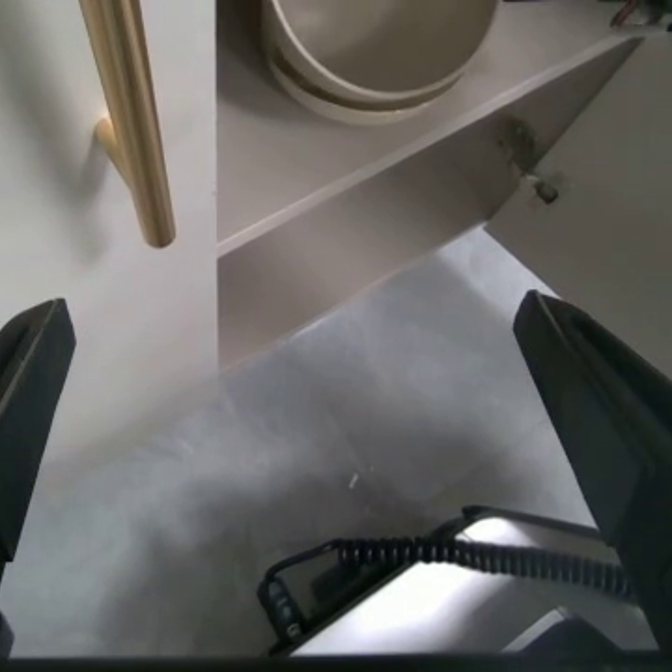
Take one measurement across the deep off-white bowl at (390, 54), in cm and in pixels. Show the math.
True size ≈ 12.8 cm
Edge pixels: (271, 54), (475, 54)
Size in the image = 475 − 271 = 204 px
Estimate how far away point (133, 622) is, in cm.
69.2
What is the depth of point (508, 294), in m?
0.808
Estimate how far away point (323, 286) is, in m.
0.686
